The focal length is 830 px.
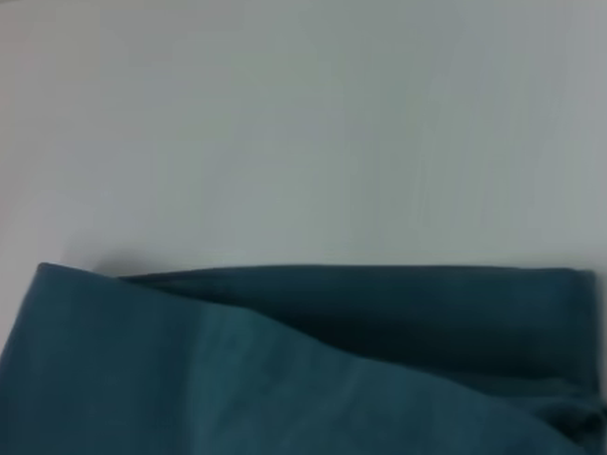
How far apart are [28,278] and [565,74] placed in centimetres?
26.1

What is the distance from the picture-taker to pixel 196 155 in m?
0.364

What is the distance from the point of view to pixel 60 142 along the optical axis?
0.425 metres

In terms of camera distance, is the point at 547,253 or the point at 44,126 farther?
the point at 44,126

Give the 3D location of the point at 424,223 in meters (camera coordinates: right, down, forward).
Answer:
(0.042, -0.001, 0.288)

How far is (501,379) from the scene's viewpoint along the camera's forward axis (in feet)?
0.803

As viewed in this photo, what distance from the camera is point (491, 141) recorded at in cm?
28.6

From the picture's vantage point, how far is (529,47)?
29.2 cm

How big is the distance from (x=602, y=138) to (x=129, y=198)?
0.210 meters

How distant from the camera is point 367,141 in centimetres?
31.6

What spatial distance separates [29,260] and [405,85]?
204 millimetres

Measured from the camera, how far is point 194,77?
387mm

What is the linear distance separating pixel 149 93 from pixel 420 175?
0.162 m

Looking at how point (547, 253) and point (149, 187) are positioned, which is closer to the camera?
point (547, 253)

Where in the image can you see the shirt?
[332, 413]

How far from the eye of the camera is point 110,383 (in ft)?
1.078

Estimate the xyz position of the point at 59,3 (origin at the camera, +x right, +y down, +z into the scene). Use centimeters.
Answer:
(-13.9, -12.8, 47.7)

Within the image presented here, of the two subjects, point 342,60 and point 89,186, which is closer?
point 342,60
